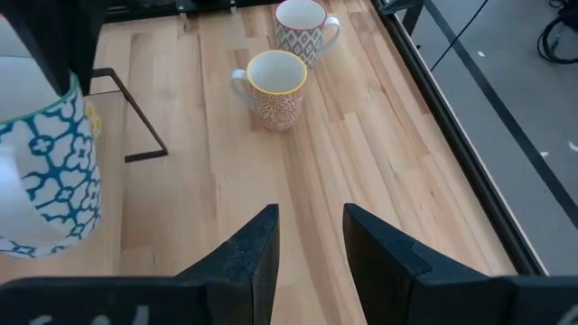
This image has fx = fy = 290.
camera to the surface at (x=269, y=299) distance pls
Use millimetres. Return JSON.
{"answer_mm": 83}
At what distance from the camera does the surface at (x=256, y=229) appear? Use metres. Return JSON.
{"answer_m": 0.083}
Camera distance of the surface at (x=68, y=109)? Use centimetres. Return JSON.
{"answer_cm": 15.7}
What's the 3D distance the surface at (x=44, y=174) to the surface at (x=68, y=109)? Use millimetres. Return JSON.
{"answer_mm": 37}
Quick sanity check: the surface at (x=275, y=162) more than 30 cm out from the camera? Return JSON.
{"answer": true}
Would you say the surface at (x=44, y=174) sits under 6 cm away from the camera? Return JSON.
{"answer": false}
